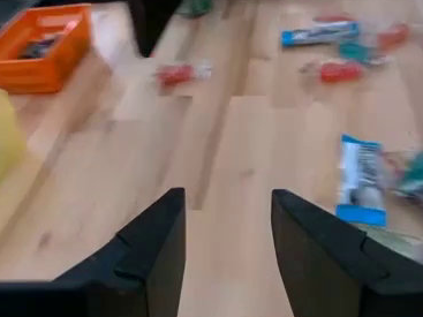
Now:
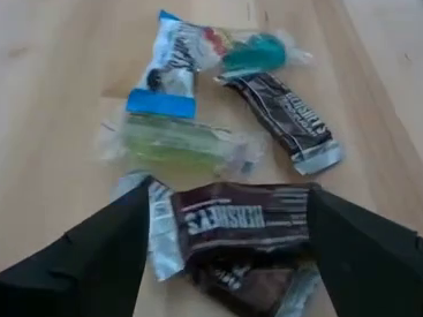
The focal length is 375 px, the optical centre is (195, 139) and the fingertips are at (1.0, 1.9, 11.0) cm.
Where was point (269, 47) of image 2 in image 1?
out of view
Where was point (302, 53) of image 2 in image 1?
out of view
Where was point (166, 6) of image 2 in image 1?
[342, 127]
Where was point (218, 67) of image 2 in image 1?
[395, 182]
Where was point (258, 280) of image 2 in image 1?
out of view
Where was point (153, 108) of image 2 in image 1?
[355, 218]
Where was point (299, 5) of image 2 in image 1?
out of view
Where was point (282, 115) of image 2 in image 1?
out of view
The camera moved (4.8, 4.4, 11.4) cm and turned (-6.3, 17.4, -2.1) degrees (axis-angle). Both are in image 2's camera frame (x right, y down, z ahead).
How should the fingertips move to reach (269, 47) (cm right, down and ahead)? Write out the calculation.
Same point in image 1: out of view, so can't triangulate
Estimated depth ≈ 22.2 cm
Right of the camera = (x - centre x) * depth / focal length = (269 - 195) * 22.2 / 375 = 4.4 cm
Down from the camera = (y - centre y) * depth / focal length = (47 - 139) * 22.2 / 375 = -5.4 cm
From the fingertips = (right, down, depth) - fingertips = (4.4, -5.4, 22.2) - (1.0, 1.9, 11.0) = (3.4, -7.3, 11.2) cm
If I closed now, would that point be between the fingertips? no
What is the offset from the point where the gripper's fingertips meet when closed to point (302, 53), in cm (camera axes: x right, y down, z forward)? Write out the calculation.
Same point in image 1: out of view, so can't triangulate
Estimated depth ≈ 23.4 cm
Right of the camera = (x - centre x) * depth / focal length = (302 - 195) * 23.4 / 375 = 6.7 cm
Down from the camera = (y - centre y) * depth / focal length = (53 - 139) * 23.4 / 375 = -5.4 cm
From the fingertips = (right, down, depth) - fingertips = (6.7, -5.4, 23.4) - (1.0, 1.9, 11.0) = (5.7, -7.3, 12.4) cm
If I closed now, would that point be between the fingertips? no
